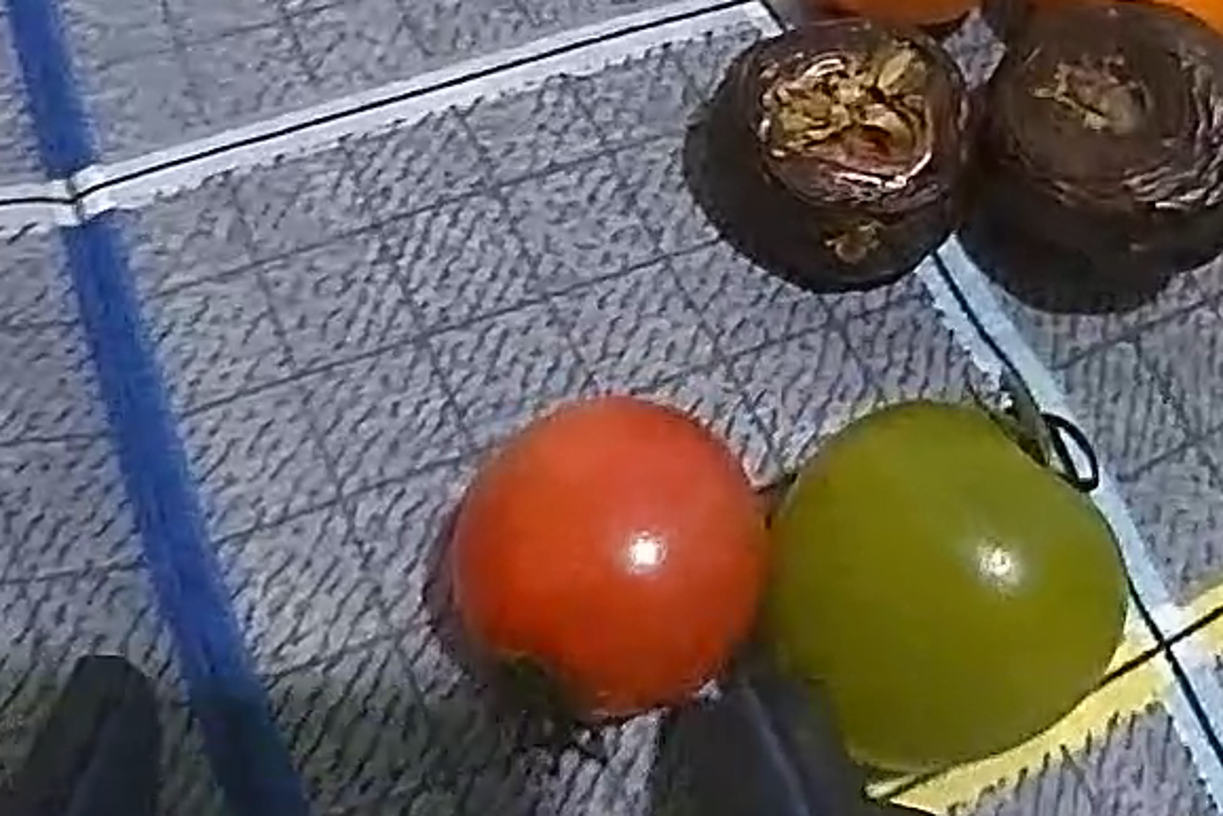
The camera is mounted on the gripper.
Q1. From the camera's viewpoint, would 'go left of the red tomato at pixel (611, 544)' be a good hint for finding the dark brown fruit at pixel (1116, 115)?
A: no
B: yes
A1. A

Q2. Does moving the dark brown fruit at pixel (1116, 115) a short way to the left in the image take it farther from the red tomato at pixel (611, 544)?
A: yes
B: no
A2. B

